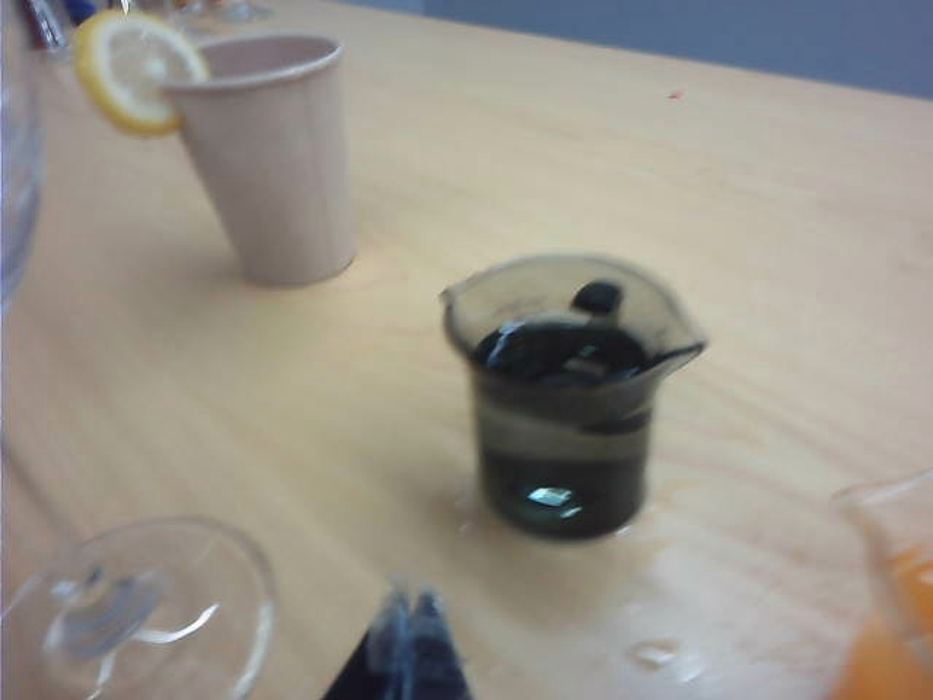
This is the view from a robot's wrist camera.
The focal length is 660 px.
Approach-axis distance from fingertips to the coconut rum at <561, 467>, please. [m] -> About 0.066 metres.
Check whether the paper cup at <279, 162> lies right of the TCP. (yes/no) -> No.
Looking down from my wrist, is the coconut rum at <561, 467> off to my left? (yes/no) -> No.
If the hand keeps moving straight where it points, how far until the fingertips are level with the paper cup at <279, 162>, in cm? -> Estimated 19.5 centimetres.
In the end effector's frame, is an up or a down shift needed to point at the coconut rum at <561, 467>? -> It's down in the gripper's frame.
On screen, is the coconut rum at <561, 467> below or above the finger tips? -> In the camera image, the coconut rum at <561, 467> is above the finger tips.
